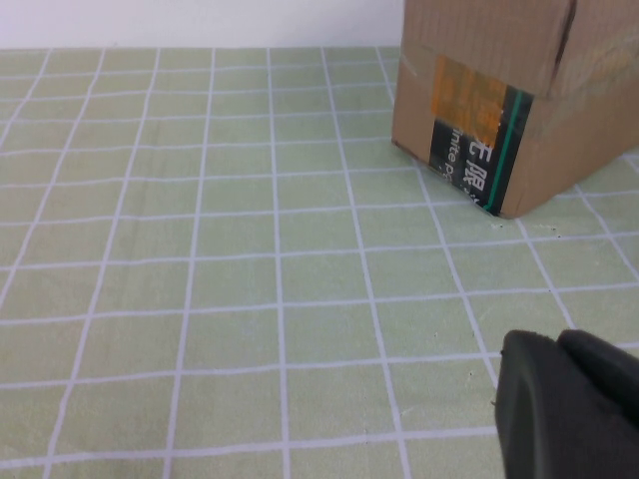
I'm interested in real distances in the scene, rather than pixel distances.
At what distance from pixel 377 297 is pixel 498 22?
0.154 meters

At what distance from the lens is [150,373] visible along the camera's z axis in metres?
0.290

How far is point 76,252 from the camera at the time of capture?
356 millimetres

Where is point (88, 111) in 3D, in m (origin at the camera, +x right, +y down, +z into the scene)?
(-0.179, -0.112, 0.481)

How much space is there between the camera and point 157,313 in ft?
1.047

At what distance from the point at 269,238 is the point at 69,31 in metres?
0.330

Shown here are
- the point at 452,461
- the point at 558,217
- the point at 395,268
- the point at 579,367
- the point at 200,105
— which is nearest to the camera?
the point at 579,367

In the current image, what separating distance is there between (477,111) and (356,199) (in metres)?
0.092

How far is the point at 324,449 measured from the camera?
0.259 metres

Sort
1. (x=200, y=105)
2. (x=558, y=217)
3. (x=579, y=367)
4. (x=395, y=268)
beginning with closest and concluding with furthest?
1. (x=579, y=367)
2. (x=395, y=268)
3. (x=558, y=217)
4. (x=200, y=105)

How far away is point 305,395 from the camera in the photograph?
27.9 cm

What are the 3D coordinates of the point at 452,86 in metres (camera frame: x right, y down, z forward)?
(0.080, -0.098, 0.357)

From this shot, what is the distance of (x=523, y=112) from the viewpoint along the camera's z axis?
1.070 ft

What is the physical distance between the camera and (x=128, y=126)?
0.464m

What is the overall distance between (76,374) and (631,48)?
0.335 m

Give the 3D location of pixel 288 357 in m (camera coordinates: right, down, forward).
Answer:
(-0.014, 0.051, 0.296)

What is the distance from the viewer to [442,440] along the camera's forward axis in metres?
0.262

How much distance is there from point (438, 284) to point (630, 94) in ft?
0.559

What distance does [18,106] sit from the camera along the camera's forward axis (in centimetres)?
48.7

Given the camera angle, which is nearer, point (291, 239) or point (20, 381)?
point (20, 381)

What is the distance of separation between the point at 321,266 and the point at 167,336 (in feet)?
0.307

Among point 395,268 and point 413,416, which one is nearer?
point 413,416

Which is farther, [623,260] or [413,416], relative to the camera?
[623,260]
